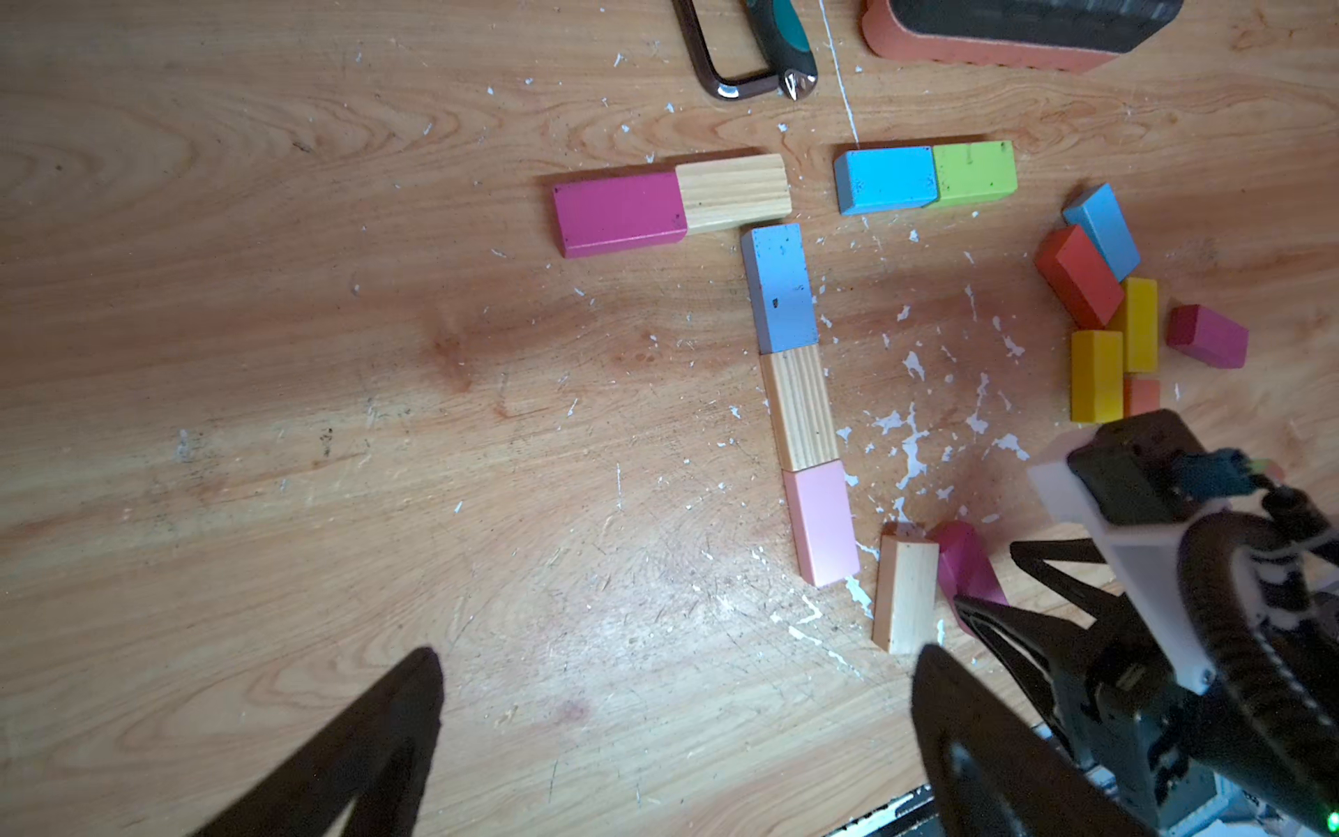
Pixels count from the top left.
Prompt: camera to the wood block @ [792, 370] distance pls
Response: 24.7 cm

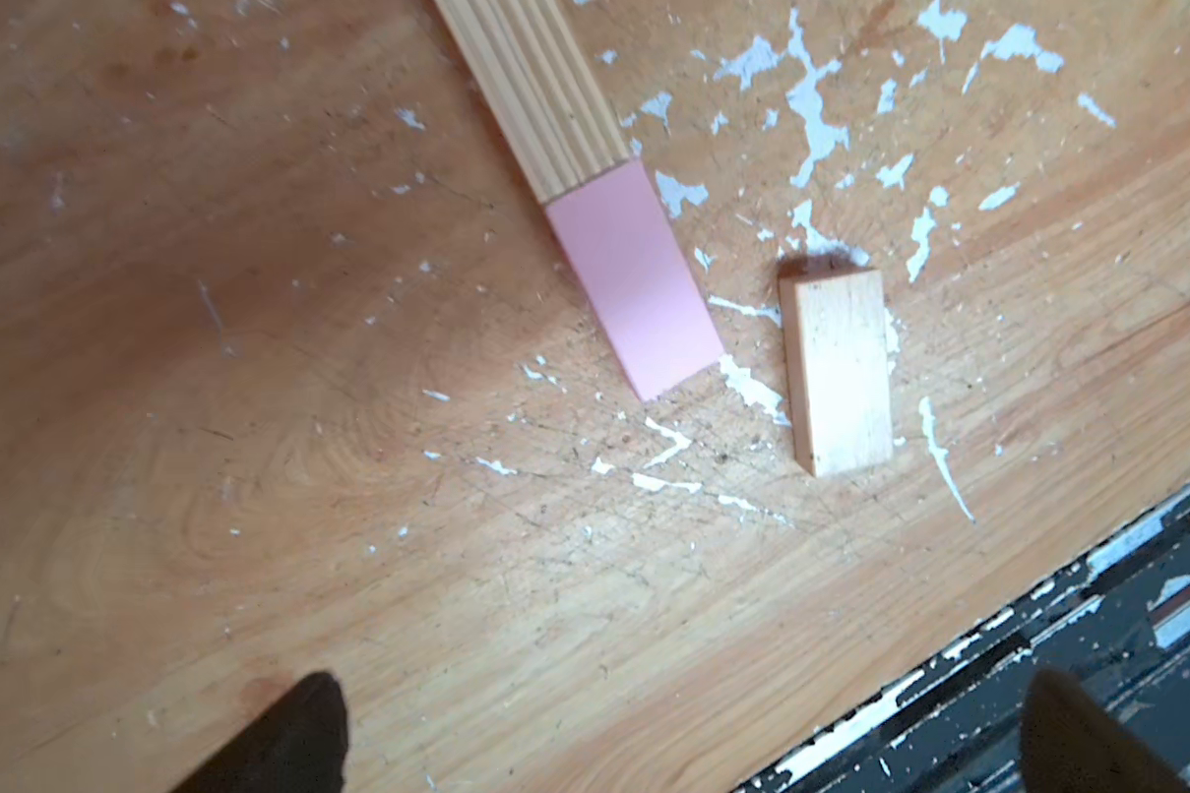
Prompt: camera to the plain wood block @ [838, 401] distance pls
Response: 20.8 cm

